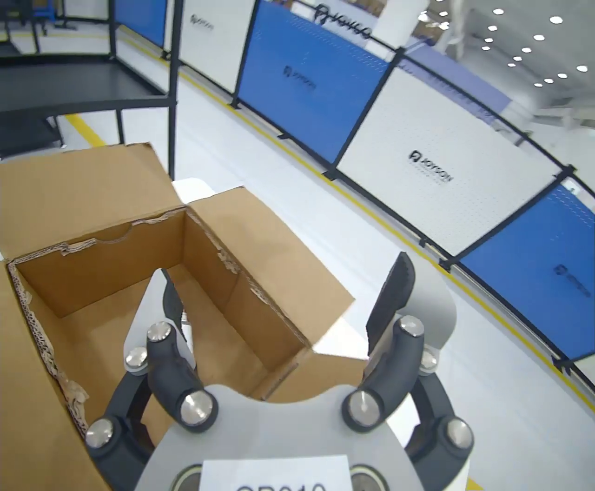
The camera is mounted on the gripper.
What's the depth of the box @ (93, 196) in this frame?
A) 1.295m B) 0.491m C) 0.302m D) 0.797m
C)
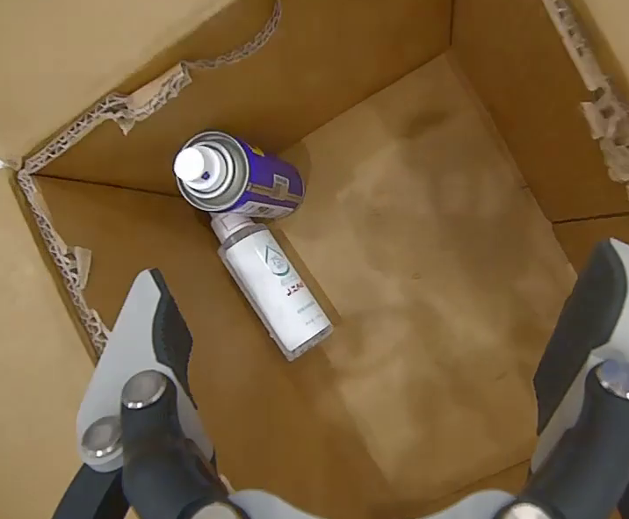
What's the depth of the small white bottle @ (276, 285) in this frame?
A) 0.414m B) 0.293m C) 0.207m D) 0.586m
B)
